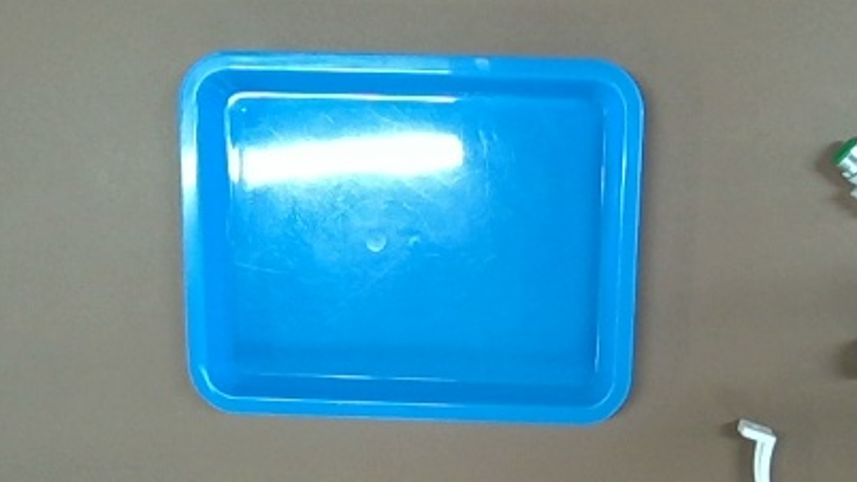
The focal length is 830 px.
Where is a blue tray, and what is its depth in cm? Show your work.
Position in the image: (412, 222)
Edges: (184, 229), (636, 243)
Apparent size = √((636 - 184)² + (243 - 229)²) = 452 px
Real size ≈ 33.4 cm
Distance from the camera = focal length × real size / apparent size = 830 × 33.4 / 452 = 61.3 cm
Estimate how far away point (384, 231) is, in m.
0.630
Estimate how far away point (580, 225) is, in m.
0.626
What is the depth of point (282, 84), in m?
0.602
